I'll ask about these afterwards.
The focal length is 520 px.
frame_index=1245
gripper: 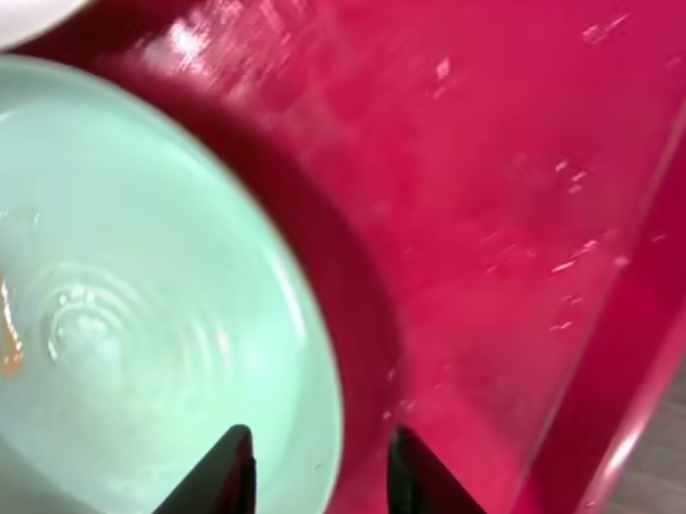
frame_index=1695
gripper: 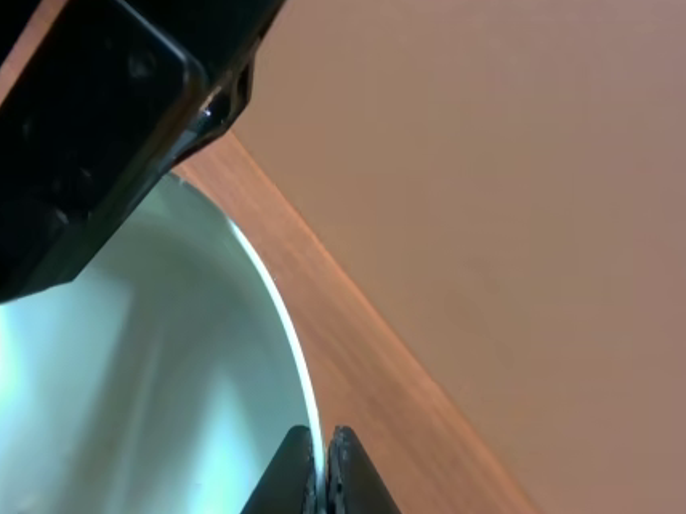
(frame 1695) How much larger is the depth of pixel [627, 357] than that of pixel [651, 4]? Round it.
7 centimeters
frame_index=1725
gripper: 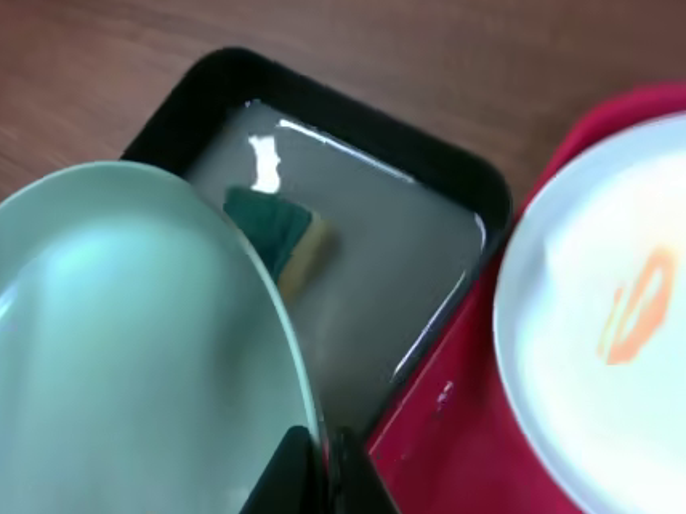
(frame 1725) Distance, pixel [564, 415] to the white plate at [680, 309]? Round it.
7 centimeters
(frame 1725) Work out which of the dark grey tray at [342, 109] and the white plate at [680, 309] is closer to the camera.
the white plate
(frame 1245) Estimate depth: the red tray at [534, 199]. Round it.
13 centimeters
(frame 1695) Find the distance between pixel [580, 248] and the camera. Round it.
42 centimeters
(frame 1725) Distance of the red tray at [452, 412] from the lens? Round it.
23 centimeters
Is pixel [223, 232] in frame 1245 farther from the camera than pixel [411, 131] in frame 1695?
no
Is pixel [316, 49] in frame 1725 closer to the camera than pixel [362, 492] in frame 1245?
no
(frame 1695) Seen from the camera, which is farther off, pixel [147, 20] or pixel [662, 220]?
pixel [662, 220]
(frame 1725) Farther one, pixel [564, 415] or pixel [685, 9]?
pixel [685, 9]
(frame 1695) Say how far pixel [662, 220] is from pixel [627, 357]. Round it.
11 centimeters
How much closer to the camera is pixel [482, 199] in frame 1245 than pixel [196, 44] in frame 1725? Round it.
21 centimeters
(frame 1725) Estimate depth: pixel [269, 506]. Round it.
6 centimeters
